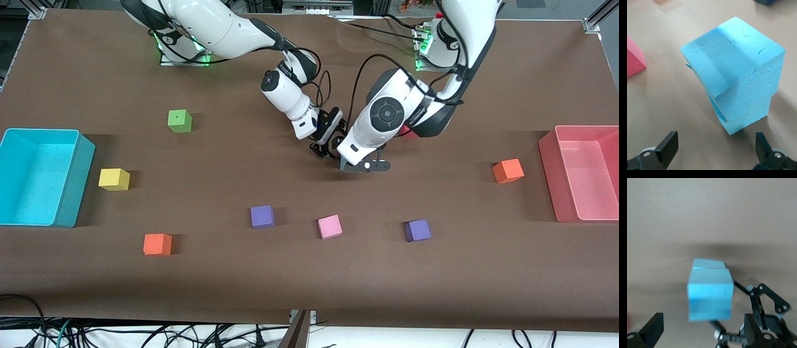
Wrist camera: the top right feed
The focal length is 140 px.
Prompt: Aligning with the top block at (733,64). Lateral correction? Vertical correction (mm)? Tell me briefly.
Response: You'd go 15 mm to the right and 82 mm up.

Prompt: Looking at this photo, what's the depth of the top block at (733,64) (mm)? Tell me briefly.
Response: Around 100 mm.

